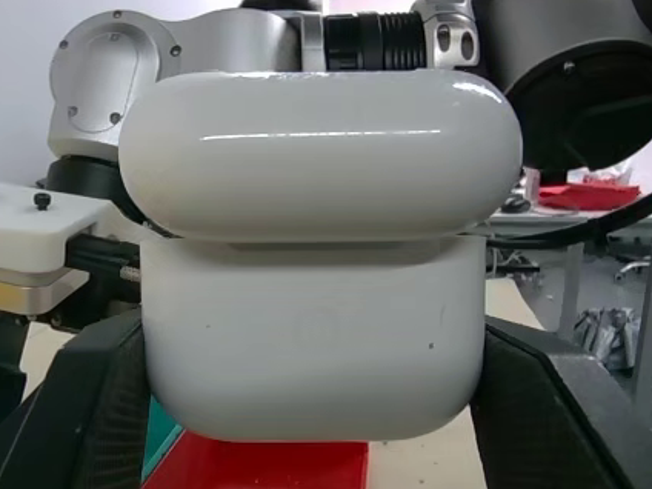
Could you tell me how far apart the white case at pixel <316, 283> and the surface at <219, 31> really are in cm? Round it. Leave out the unit.
19

Out of the white case at pixel <316, 283> and the surface at <525, 77>, which one is the farther away?
surface at <525, 77>

If you measured straight from the surface at <525, 77> to the surface at <246, 177> with a ruler, what would you get in cm? Round it. Leave out the unit.
21

Is it the surface at <219, 31> or the surface at <328, 296> that's farther from the camera?
surface at <219, 31>

is the camera less than 59 cm away from the surface at <180, 54>
Yes.

I need the actual distance from the surface at <180, 54> to the surface at <3, 208>, not the on-screen one. Answer in cm. Round it. Leave out the unit.
10

